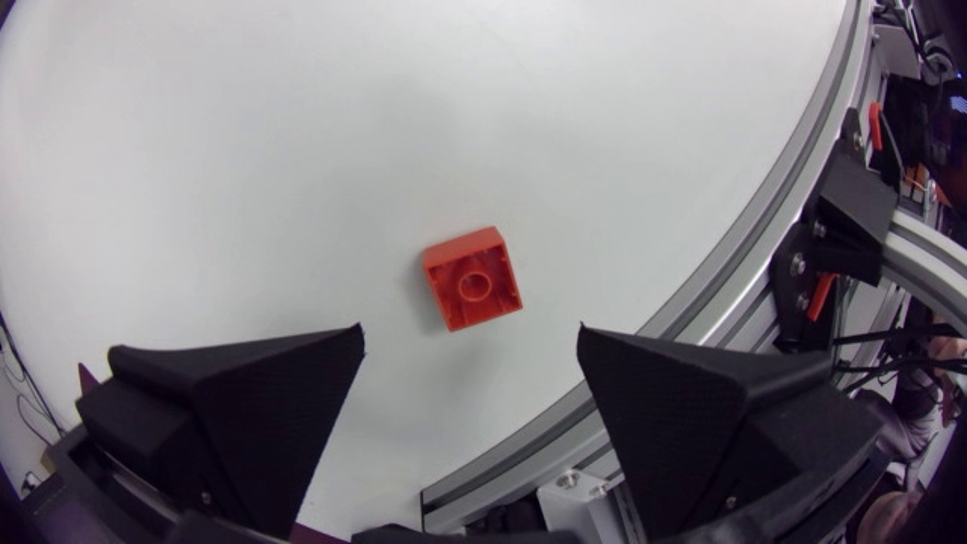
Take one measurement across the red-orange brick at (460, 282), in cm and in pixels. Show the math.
Actual size ≈ 3.2 cm
Edges: (432, 292), (509, 266)
Size in the image = √((509 − 432)² + (292 − 266)²) = 81 px
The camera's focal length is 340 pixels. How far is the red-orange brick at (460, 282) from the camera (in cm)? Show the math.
Depth = focal length × actual size ÷ size in the image = 340 × 3.2 ÷ 81 = 13.4 cm
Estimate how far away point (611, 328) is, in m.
0.17
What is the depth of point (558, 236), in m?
0.15
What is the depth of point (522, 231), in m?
0.15
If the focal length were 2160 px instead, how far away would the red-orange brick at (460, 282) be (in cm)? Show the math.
Depth = focal length × actual size ÷ size in the image = 2160 × 3.2 ÷ 81 = 85.3 cm
